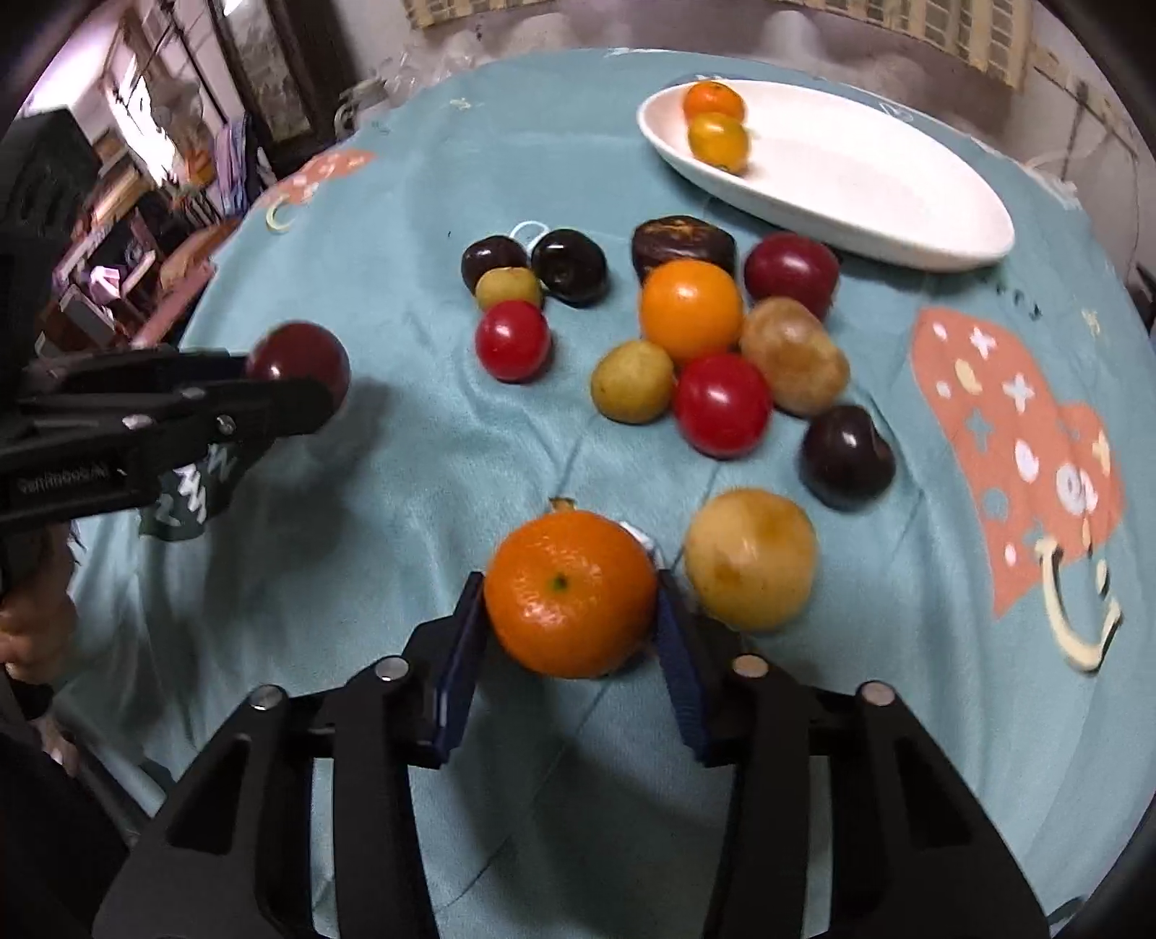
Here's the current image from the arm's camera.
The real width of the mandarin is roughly 0.042 m.
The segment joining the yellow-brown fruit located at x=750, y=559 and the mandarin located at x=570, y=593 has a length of 0.042 m.
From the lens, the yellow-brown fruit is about 0.095 m away.
